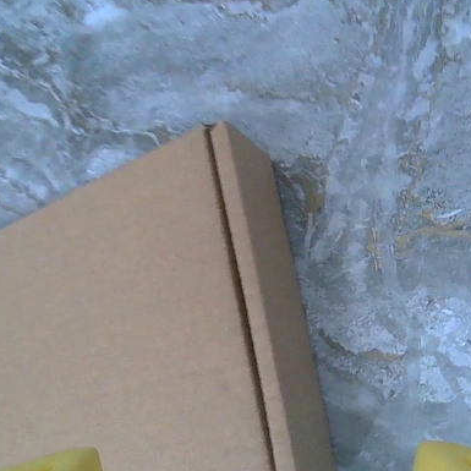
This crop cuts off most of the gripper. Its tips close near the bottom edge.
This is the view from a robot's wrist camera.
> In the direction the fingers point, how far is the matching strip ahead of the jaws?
88 mm.
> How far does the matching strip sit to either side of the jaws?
My estimate is 8 mm to the right.
